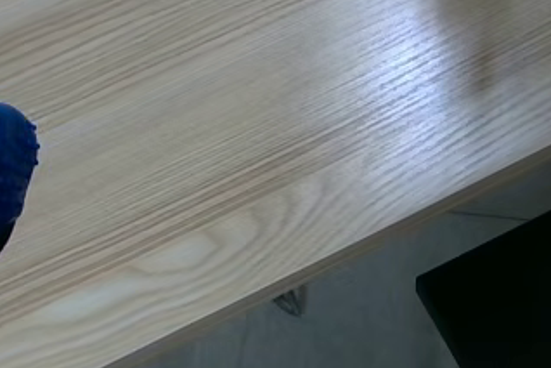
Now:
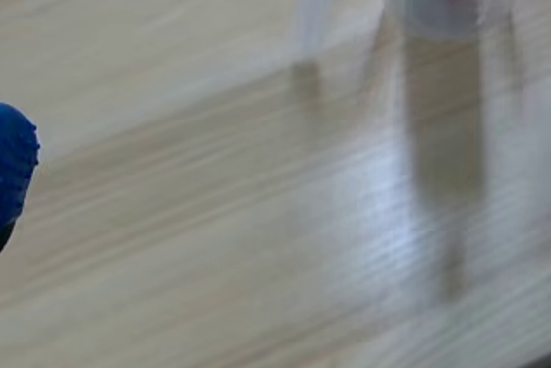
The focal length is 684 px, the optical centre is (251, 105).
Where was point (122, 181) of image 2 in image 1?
[146, 10]
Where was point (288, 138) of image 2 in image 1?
out of view
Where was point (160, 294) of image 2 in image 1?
[195, 107]
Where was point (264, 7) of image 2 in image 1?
out of view
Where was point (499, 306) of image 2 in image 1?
[530, 93]
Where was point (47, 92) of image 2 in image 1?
out of view
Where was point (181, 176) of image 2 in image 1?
[205, 0]
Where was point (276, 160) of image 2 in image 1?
out of view
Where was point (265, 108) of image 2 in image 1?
out of view
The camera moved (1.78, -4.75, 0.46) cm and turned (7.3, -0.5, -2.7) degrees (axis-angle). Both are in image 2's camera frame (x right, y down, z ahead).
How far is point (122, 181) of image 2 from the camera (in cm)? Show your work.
Same point in image 1: (146, 10)
Lens distortion: small
Without the rotation = (146, 10) rotated by (-7.3, 0.5, 2.7) degrees = (156, 93)
Shift in y = 93 - 181 = -88 px
Pixels from centre = 93 - 105 = -12 px
Depth = (focal length * move down - pixels from centre * move ahead) / shift = (684 * (-4.75) - (-12) * 0.46) / (-88) = (-3249 - (-5.52)) / (-88) = -3243.48 / (-88) = 36.9 cm
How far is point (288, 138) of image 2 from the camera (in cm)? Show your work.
Same point in image 1: out of view, so can't triangulate
Estimated depth ~ 36.6 cm
